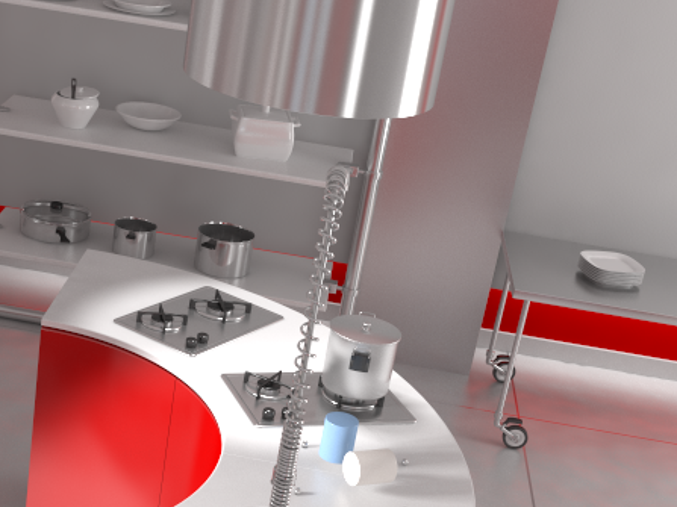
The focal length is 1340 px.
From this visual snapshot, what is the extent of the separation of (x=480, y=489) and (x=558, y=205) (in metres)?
1.39

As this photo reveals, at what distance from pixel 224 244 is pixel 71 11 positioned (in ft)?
3.62

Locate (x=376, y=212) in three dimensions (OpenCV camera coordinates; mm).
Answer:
(157, -171, 5831)

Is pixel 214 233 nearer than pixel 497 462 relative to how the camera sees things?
No

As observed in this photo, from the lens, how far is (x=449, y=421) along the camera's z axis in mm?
5587

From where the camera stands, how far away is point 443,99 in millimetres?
5661

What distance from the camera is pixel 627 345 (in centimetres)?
638

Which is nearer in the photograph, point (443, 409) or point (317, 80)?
point (317, 80)

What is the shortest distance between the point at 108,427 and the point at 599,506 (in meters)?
2.17

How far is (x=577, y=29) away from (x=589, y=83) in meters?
0.23

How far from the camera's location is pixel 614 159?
5.79 meters

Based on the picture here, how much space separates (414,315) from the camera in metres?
5.98

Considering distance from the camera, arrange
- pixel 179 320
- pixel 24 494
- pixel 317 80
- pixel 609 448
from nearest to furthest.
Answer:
pixel 317 80
pixel 179 320
pixel 24 494
pixel 609 448

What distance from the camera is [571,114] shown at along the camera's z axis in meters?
5.74

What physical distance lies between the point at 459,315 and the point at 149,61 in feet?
5.69

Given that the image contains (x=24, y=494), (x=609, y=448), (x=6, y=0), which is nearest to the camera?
(x=24, y=494)

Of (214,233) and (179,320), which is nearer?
(179,320)

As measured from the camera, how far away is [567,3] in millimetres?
5590

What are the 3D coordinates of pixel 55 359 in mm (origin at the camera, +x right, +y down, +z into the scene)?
(-804, 299, 3758)

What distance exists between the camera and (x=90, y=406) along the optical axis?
378 cm

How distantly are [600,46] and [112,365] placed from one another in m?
2.79

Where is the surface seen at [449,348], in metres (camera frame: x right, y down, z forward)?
(0.49, 0.43, 6.02)

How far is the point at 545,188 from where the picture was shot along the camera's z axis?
5840 millimetres
